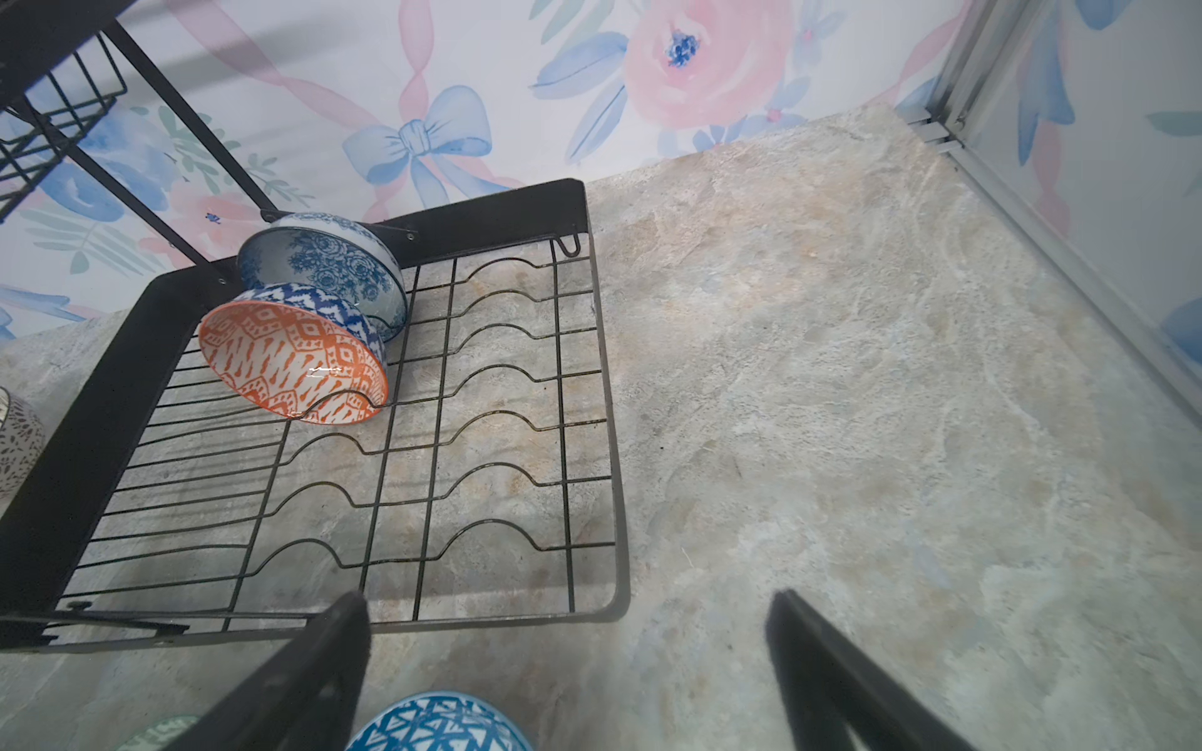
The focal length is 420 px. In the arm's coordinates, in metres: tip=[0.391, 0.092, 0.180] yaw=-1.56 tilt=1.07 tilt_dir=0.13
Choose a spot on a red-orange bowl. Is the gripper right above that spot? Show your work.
Red-orange bowl: at (293, 354)
Going straight down, the gripper lands at: (629, 653)
Gap right in the picture ~ -0.229 m
Gap up in the picture ~ 0.180 m
Picture right, in the arm's axes = (cos(yaw), sin(yaw)) = (cos(-1.56), sin(-1.56)) = (0.011, -1.000)
Picture up, in the arm's axes = (-sin(yaw), cos(yaw)) = (1.000, 0.011)
Move = gap right * picture right + gap up * picture up = -0.229 * (0.011, -1.000) + 0.180 * (1.000, 0.011) = (0.177, 0.231) m
Goal = tip + move = (0.391, 0.092) + (0.177, 0.231) = (0.568, 0.323) m
Length of the move = sqrt(0.177**2 + 0.231**2) = 0.291 m
Lined up (within 0.02 m)? 0.291 >= 0.02, so no
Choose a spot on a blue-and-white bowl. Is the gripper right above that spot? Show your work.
Blue-and-white bowl: at (326, 260)
Going straight down, the gripper lands at: (629, 653)
Gap right in the picture ~ -0.227 m
Gap up in the picture ~ 0.268 m
Picture right, in the arm's axes = (cos(yaw), sin(yaw)) = (cos(-1.56), sin(-1.56)) = (0.011, -1.000)
Picture up, in the arm's axes = (-sin(yaw), cos(yaw)) = (1.000, 0.011)
Move = gap right * picture right + gap up * picture up = -0.227 * (0.011, -1.000) + 0.268 * (1.000, 0.011) = (0.266, 0.230) m
Goal = tip + move = (0.391, 0.092) + (0.266, 0.230) = (0.657, 0.322) m
Length of the move = sqrt(0.266**2 + 0.230**2) = 0.352 m
Lined up (within 0.02 m)? 0.352 >= 0.02, so no
